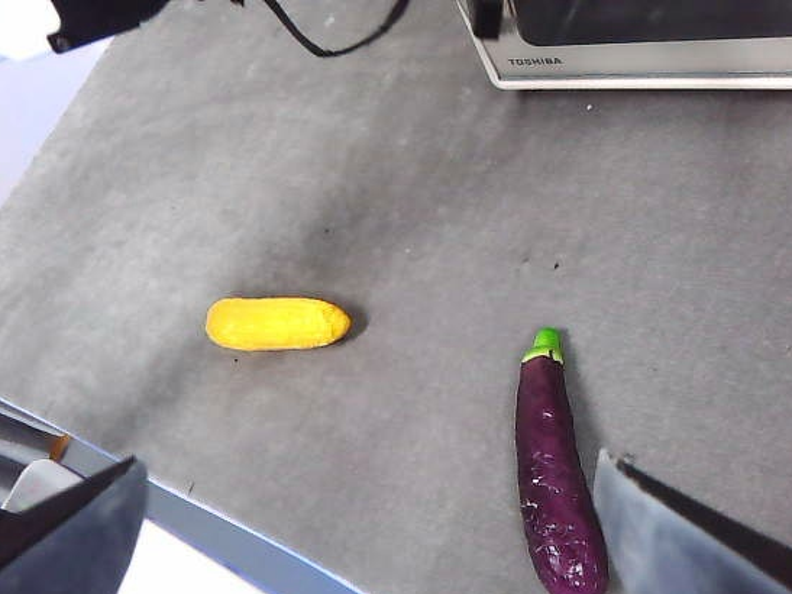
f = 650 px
(1) If this image were displayed normally, would the eggplant show up on the right or left half?
Solution: right
(2) If you swept your gaze across the photo from one side edge to the other, which edge, left or right, should you start from to reach the corn cob as late as possible?
Solution: right
(3) After rotating the frame by 180°, which direction from the eggplant, left or right, would you look to find the corn cob?
Solution: right
